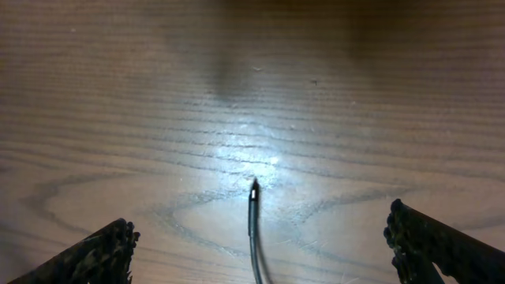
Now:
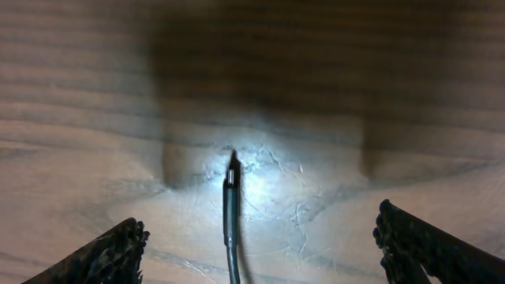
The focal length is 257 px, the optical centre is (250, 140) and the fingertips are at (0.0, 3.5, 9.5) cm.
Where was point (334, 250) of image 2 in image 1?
[321, 242]
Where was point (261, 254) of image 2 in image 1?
[272, 244]
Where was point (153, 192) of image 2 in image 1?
[204, 201]
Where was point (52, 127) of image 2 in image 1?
[146, 161]
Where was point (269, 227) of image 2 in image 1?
[277, 225]
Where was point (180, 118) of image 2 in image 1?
[222, 157]
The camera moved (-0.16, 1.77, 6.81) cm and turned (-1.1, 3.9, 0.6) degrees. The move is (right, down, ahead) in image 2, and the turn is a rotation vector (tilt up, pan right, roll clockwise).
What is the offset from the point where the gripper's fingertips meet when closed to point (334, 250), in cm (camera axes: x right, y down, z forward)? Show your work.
In image 1: (321, 242)
Lens distortion: small
Corrected for the turn = (321, 242) rotated by (1.1, -3.9, -0.6) degrees = (303, 234)
Parallax in x = 303 - 334 = -31 px
Pixels from centre = 303 - 250 = 53 px
Depth = (focal length * move right - pixels from centre * move ahead) / parallax = (257 * (-0.16) - 53 * 6.81) / (-31) = (-41.12 - 360.93) / (-31) = -402.05 / (-31) = 13.0 cm
Right of the camera = (x - centre x) * depth / focal length = (334 - 250) * 13.0 / 257 = 4.2 cm
Down from the camera = (y - centre y) * depth / focal length = (250 - 140) * 13.0 / 257 = 5.6 cm
From the fingertips = (right, down, depth) - fingertips = (4.2, 5.6, 13.0) - (0.0, 3.5, 9.5) = (4.2, 2.1, 3.5) cm
Would closing now pinch that exact spot? no
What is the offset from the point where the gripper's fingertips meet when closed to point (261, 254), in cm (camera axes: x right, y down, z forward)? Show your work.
In image 1: (272, 244)
Lens distortion: small
Corrected for the turn = (272, 244) rotated by (1.1, -3.9, -0.6) degrees = (255, 238)
Parallax in y = 238 - 254 = -16 px
Pixels from centre = 238 - 140 = 98 px
Depth = (focal length * move down - pixels from centre * move ahead) / parallax = (257 * 1.77 - 98 * 6.81) / (-16) = (454.89 - 667.38) / (-16) = -212.49 / (-16) = 13.3 cm
Right of the camera = (x - centre x) * depth / focal length = (261 - 250) * 13.3 / 257 = 0.6 cm
Down from the camera = (y - centre y) * depth / focal length = (254 - 140) * 13.3 / 257 = 5.9 cm
From the fingertips = (right, down, depth) - fingertips = (0.6, 5.9, 13.3) - (0.0, 3.5, 9.5) = (0.6, 2.4, 3.8) cm
Would closing now pinch that exact spot? no
